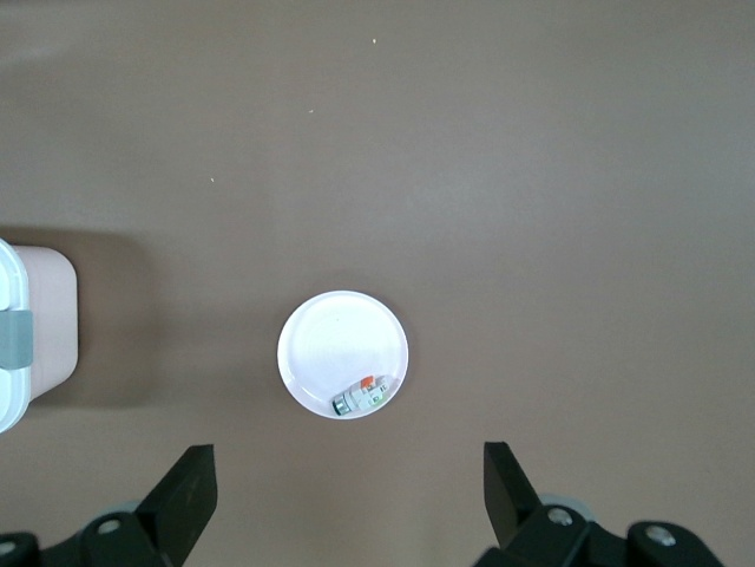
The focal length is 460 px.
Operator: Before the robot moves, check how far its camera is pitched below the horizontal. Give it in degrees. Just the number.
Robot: 85
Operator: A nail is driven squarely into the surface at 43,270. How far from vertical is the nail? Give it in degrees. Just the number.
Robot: 78
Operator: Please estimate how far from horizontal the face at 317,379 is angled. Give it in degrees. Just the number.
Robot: 2
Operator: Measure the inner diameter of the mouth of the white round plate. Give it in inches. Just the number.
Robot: 6.7
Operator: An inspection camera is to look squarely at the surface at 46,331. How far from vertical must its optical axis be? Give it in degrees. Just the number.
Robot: 77
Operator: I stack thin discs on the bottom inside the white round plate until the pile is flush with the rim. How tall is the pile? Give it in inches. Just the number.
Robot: 0.4
